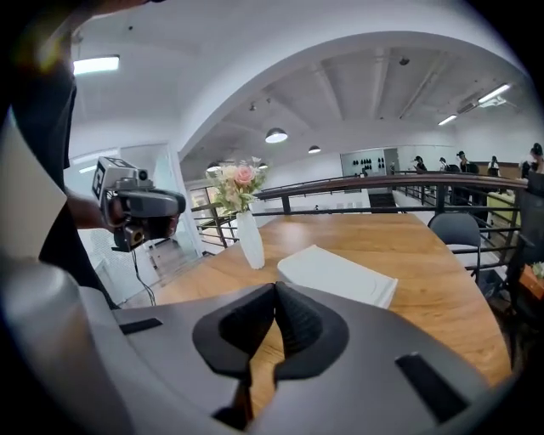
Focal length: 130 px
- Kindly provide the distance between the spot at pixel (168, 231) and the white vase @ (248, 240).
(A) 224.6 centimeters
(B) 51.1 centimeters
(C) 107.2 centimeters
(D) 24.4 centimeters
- (D)
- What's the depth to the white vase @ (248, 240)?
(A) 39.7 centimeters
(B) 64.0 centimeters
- (A)
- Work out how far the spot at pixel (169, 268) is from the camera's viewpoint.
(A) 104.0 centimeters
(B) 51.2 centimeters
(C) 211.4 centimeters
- (C)
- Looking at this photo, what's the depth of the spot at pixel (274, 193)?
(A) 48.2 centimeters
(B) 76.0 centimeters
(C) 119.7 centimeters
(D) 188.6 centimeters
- (C)
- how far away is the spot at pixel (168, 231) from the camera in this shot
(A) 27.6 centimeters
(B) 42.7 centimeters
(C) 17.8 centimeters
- (C)
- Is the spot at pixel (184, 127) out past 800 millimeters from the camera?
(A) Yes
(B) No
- (A)
